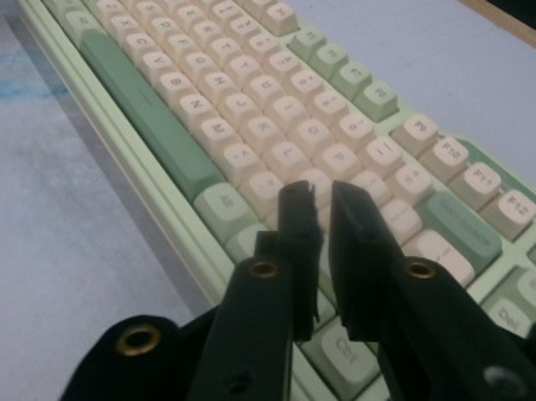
> Which would the camera see as farther away: the green space bar at (x=191, y=169) or the keyboard at (x=233, y=105)?
the keyboard
> Across, is the green space bar at (x=191, y=169) bigger than 1.1 inches?
no
